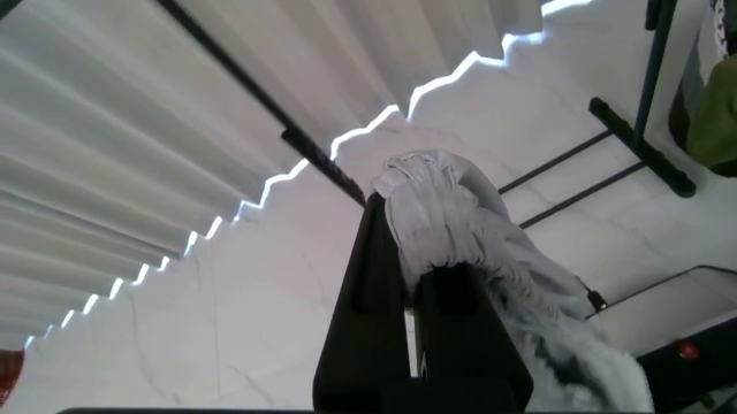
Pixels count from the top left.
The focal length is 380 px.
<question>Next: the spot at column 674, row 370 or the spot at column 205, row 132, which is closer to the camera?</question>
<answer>spot at column 674, row 370</answer>
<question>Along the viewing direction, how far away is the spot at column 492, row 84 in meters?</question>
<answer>1.41</answer>
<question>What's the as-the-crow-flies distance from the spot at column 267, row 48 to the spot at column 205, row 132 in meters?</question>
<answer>0.41</answer>
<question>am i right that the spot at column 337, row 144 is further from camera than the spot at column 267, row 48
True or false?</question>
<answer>true</answer>
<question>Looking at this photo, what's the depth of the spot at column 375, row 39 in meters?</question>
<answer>1.29</answer>
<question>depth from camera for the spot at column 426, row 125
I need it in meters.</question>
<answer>1.47</answer>
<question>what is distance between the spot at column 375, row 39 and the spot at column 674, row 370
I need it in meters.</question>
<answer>1.20</answer>
